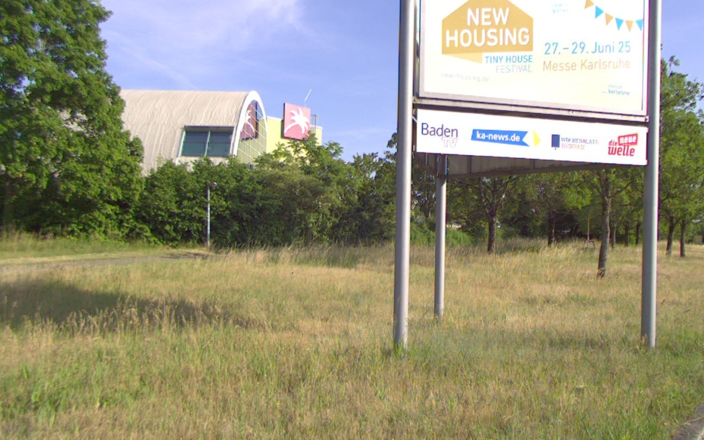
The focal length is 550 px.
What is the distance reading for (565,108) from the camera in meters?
6.45

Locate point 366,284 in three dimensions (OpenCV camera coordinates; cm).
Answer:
(40, 164, 1451)

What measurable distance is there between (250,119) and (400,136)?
64549 millimetres

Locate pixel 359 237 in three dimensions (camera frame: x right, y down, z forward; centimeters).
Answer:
(59, 128, 4098)

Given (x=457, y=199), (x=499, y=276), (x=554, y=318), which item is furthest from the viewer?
(x=457, y=199)

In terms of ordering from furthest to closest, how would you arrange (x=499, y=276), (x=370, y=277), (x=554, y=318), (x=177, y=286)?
(x=499, y=276)
(x=370, y=277)
(x=177, y=286)
(x=554, y=318)

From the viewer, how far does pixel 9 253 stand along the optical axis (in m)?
22.5

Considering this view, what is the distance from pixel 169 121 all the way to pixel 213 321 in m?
48.7

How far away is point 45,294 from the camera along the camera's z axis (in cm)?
1016

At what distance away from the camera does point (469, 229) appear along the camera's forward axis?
55918 mm

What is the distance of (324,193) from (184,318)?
29.0 meters

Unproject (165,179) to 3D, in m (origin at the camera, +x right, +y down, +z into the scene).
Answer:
(-10.28, -2.14, 30.53)

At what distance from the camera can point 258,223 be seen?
33.0 m

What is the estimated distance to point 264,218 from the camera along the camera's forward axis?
3335cm

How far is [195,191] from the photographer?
97.6 feet

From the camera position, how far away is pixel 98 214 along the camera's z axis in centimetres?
2840

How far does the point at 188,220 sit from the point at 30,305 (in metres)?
20.6

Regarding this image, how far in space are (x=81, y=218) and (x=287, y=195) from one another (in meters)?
12.2

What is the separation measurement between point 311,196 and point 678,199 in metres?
21.7

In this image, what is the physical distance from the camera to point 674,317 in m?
7.99

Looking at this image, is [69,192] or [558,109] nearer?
[558,109]

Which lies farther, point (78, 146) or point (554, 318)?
point (78, 146)

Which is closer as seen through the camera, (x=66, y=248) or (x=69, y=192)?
(x=66, y=248)
